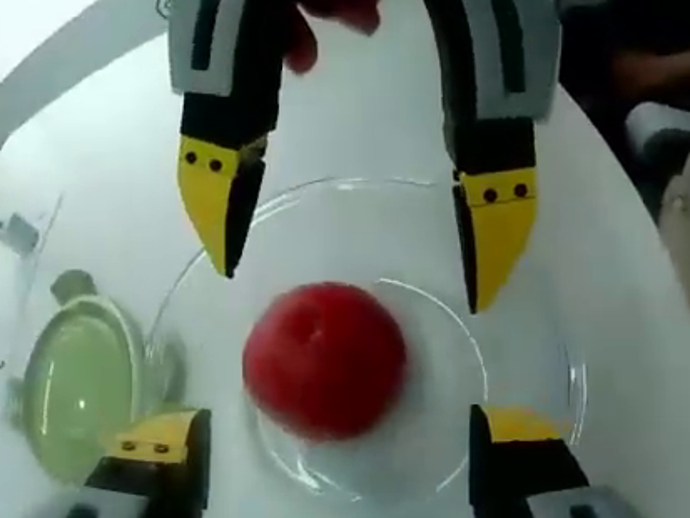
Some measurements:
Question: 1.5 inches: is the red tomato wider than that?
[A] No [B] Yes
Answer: B

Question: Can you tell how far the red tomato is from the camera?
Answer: 5 inches

